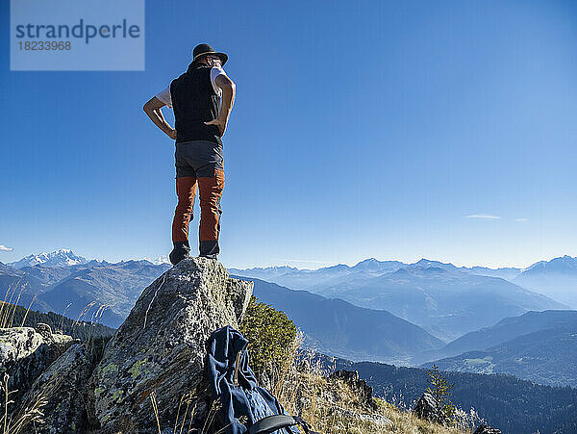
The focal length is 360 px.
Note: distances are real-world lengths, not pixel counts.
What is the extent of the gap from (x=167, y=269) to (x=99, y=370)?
4.38ft

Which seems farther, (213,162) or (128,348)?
(213,162)

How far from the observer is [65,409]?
3.87 meters

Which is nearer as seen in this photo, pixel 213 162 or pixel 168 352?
pixel 168 352

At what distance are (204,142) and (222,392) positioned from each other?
3.21m

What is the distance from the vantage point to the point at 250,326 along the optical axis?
20.9ft

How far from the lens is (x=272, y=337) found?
671cm

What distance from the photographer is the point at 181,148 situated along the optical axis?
514 centimetres

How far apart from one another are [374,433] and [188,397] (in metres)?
4.73

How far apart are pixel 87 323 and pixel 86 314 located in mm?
211

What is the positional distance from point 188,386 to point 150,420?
1.62 ft

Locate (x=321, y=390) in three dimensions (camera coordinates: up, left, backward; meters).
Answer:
(-4.42, -0.85, -9.10)

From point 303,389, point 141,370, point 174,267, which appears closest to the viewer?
point 141,370

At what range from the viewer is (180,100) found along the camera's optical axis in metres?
5.15

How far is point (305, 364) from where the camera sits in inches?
332

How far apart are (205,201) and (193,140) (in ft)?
2.93

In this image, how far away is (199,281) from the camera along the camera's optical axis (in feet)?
14.6

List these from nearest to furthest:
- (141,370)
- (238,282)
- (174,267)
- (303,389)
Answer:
1. (141,370)
2. (174,267)
3. (238,282)
4. (303,389)

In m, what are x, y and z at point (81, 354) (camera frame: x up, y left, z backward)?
(-1.62, 2.44, -4.20)

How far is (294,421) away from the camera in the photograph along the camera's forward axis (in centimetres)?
326

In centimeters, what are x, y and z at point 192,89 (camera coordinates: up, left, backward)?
(181, 136, -505)

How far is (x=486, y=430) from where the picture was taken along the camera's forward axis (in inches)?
421

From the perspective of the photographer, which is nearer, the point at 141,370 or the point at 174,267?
the point at 141,370
